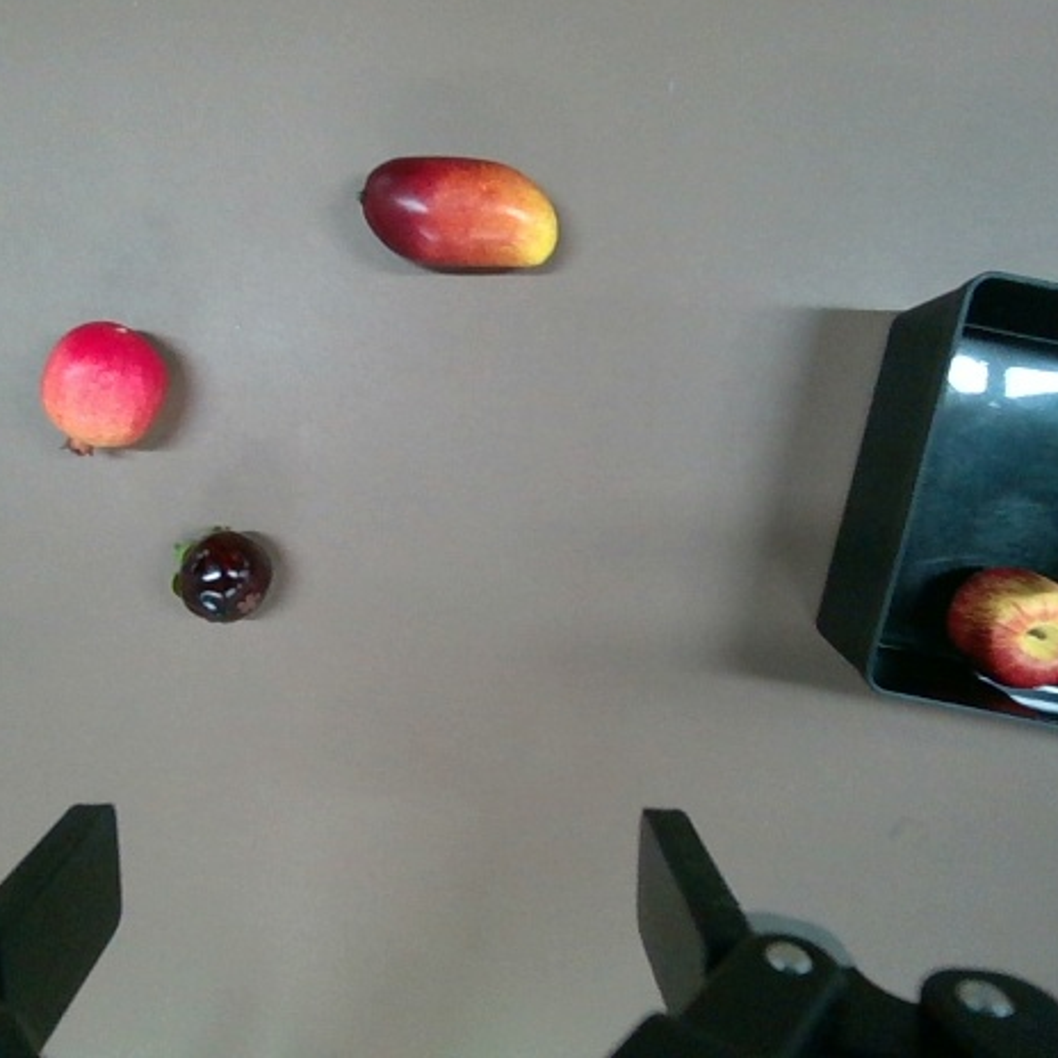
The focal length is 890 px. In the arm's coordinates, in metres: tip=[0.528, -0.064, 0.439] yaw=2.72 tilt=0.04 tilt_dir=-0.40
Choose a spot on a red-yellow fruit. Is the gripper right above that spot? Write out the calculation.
Red-yellow fruit: pixel (103, 375)
Going straight down, the gripper lands at: (446, 553)
Error right in the picture ≈ -0.203 m
Error up in the picture ≈ 0.121 m
Picture right, in the arm's axes = (cos(yaw), sin(yaw)) = (cos(2.72), sin(2.72)) = (-0.912, 0.409)
Picture up, in the arm's axes = (-sin(yaw), cos(yaw)) = (-0.409, -0.912)
Move = error right × picture right + error up × picture up = -0.203 × (-0.912, 0.409) + 0.121 × (-0.409, -0.912) = (0.136, -0.193) m
New position = tip + move = (0.528, -0.064) + (0.136, -0.193) = (0.664, -0.257) m
Length of the move = √(0.136² + (-0.193)²) = 0.236 m
Lined up (within 0.02 m)? 0.236 ≥ 0.02, so no
